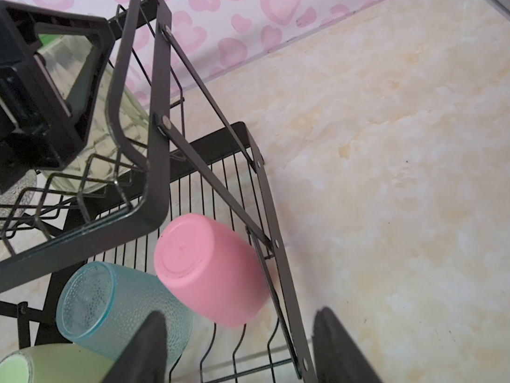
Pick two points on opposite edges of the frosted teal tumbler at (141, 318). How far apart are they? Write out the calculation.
True size ~ 13.0 cm
Edge pixels: (60, 295), (191, 333)
Size in pixels = sqrt((191 - 60)**2 + (333 - 295)**2) = 136 px
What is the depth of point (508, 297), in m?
0.256
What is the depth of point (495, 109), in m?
0.345
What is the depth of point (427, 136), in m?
0.360
